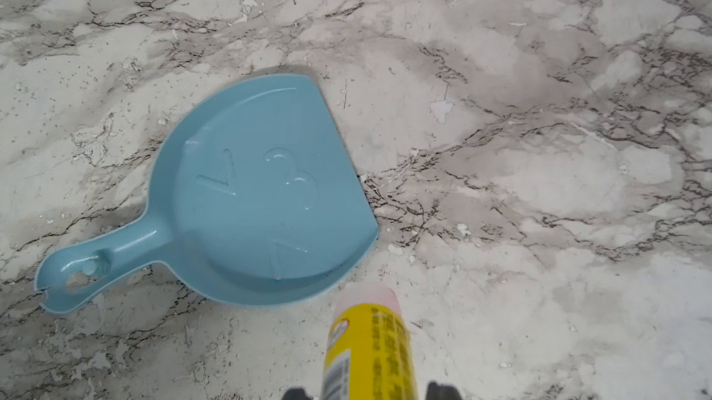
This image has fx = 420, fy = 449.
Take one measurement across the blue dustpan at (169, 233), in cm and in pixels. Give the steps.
Actual size ≈ 20.8 cm
Opposite edges: (37, 290), (349, 158)
Apparent size = √((349 - 37)² + (290 - 158)²) = 339 px
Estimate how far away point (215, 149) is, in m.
0.299
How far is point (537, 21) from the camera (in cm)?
30.4
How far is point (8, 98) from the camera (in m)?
0.323
